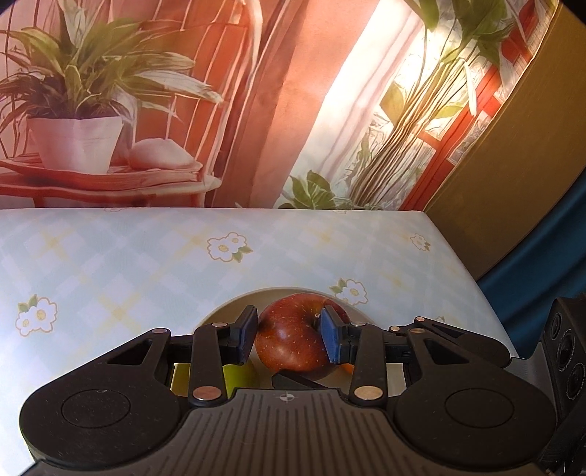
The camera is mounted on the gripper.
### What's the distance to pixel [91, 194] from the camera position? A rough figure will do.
31 cm

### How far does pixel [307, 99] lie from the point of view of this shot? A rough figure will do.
33 cm

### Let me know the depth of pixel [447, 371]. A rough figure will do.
6 cm

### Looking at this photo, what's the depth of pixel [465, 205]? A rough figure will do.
57 cm

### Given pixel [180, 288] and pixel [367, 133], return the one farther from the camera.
pixel [367, 133]

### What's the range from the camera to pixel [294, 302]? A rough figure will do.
16 cm

